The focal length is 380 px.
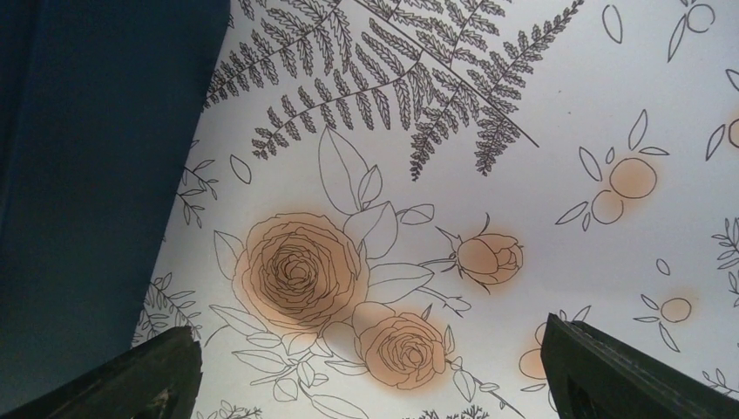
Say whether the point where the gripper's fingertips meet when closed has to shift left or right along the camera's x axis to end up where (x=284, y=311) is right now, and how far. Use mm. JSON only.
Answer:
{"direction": "left", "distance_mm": 29}

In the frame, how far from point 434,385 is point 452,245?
47 mm

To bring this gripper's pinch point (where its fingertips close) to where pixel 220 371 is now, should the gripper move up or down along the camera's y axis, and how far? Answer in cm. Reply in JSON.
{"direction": "down", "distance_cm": 1.9}

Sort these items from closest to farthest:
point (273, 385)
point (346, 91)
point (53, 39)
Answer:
1. point (53, 39)
2. point (346, 91)
3. point (273, 385)

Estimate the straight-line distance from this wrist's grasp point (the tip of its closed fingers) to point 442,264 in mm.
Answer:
31

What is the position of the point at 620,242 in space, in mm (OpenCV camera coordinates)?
(72, 8, 107)

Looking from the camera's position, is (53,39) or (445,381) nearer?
(53,39)

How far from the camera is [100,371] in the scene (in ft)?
0.226

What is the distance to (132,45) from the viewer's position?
7.1 cm

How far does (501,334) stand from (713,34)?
9.7cm

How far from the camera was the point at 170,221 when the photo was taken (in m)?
0.113

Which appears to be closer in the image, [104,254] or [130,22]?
[130,22]

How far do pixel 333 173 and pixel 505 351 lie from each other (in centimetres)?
7.6

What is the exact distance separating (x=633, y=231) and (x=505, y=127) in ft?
0.158

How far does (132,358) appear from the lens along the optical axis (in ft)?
0.244

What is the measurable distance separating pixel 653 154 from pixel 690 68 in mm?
23

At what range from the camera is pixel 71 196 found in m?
0.072

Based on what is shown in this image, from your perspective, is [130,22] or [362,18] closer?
[130,22]

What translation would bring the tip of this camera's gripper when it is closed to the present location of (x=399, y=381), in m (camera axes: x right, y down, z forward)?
(0.007, 0.021, 0.026)

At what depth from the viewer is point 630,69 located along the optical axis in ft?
0.318

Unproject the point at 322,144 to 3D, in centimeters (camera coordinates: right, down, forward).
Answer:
(-1.4, -1.9, 10.6)

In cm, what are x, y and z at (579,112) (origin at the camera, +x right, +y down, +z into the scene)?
(5.6, -2.7, 10.0)

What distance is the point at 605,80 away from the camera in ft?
0.322

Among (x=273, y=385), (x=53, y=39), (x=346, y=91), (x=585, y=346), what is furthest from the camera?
(x=273, y=385)

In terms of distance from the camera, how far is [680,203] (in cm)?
10.4

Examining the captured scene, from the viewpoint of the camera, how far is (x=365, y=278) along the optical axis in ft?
0.374

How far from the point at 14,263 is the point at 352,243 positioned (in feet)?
0.242
